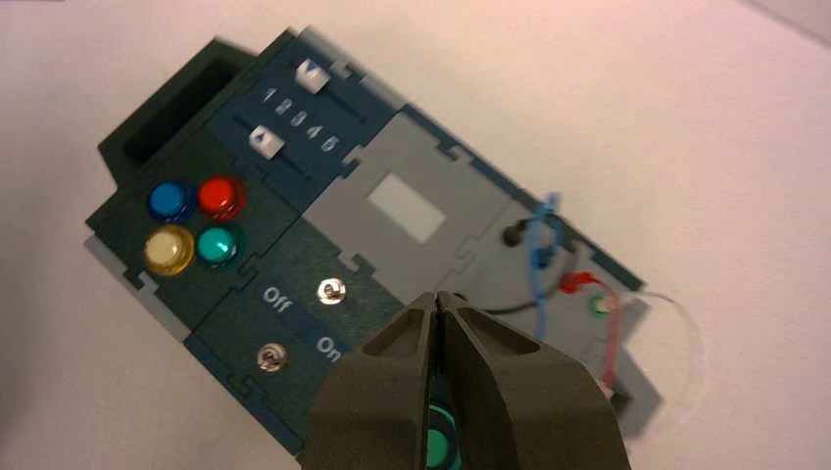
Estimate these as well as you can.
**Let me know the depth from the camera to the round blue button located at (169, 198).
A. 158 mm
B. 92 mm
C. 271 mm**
C

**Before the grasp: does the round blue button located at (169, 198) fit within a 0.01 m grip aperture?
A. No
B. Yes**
A

